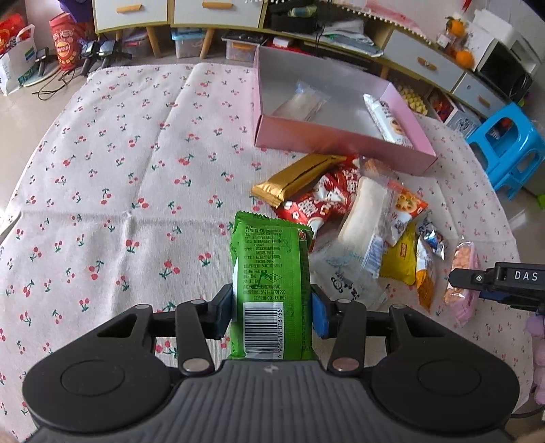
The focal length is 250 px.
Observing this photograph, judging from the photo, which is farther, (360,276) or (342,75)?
(342,75)

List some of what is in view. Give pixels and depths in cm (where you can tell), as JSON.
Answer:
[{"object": "cloth", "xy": [119, 170], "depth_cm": 22.9}, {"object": "box", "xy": [341, 141], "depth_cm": 26.7}, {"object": "green snack pack", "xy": [272, 289], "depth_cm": 12.2}, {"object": "stool", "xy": [507, 146]}]

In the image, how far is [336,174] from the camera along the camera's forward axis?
0.831 ft

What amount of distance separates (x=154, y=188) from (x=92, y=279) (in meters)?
0.104

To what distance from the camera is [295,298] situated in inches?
4.76

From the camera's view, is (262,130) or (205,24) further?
(205,24)

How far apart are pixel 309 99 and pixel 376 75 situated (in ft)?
3.641

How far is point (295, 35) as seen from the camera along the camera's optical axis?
81.7 centimetres

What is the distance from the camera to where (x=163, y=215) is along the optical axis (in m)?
0.215

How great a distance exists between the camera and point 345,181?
24.7cm

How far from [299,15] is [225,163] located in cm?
91.5

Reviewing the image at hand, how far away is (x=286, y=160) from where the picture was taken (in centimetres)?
27.1

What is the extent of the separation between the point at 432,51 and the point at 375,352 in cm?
128.2

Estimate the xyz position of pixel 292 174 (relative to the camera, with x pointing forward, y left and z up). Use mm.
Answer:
(240, -22, 54)

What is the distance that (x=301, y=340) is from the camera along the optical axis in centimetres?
11.5

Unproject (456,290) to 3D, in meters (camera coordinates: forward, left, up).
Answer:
(0.187, -0.176, -0.056)

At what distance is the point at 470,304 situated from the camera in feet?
0.580

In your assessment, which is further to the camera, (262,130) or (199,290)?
(262,130)
